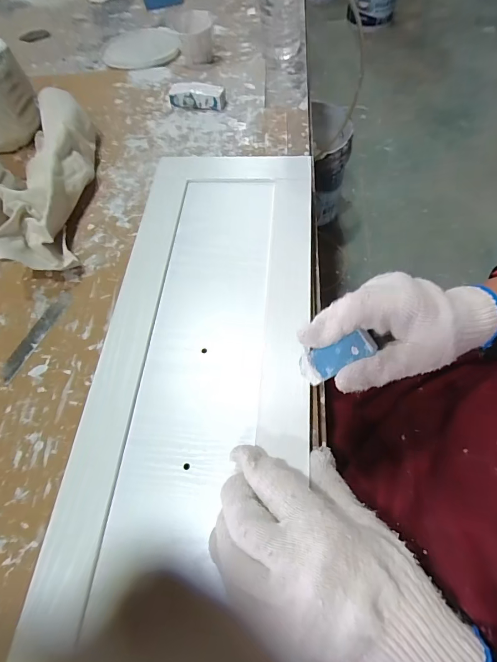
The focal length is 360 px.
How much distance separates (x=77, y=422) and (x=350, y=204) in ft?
4.600

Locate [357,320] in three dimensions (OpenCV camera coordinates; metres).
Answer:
(0.072, -0.007, 0.234)

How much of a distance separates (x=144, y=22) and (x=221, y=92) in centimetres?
30.8

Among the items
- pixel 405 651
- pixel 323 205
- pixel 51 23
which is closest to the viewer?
pixel 405 651

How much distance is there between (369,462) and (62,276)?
0.353 m

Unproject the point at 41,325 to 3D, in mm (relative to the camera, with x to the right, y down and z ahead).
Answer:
(-196, -5, 342)

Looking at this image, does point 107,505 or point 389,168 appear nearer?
point 107,505

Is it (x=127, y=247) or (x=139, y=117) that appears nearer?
(x=127, y=247)

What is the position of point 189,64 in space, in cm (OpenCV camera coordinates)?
(-8.9, -40.6, 55.6)

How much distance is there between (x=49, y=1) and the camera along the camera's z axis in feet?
2.336

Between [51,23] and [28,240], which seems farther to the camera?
[51,23]

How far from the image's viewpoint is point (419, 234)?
1.362 meters

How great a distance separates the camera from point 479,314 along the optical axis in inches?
10.22

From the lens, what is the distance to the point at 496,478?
0.786 ft

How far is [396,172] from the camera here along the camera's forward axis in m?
1.554

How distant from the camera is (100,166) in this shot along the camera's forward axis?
0.447m

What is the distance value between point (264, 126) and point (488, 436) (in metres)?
0.426

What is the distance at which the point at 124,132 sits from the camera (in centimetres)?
48.0

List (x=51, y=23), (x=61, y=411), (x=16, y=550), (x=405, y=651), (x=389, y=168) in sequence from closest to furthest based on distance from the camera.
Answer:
(x=405, y=651)
(x=16, y=550)
(x=61, y=411)
(x=51, y=23)
(x=389, y=168)

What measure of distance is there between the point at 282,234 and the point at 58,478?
30.8 cm

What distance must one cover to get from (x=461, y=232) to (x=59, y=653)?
1.571 meters

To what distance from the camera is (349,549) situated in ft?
0.607

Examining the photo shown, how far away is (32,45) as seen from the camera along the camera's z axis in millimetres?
625
